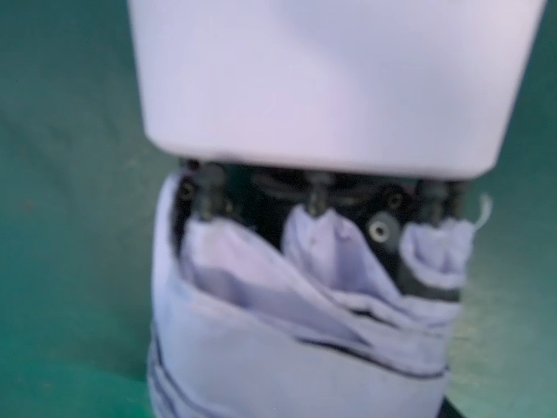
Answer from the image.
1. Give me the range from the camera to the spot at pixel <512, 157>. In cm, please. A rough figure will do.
6 centimeters.
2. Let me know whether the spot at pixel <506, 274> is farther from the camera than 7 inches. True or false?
False.
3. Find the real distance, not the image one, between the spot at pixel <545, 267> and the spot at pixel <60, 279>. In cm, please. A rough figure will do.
14 centimeters.
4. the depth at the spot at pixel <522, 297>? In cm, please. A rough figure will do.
7 centimeters.
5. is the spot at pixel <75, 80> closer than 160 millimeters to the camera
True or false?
True.
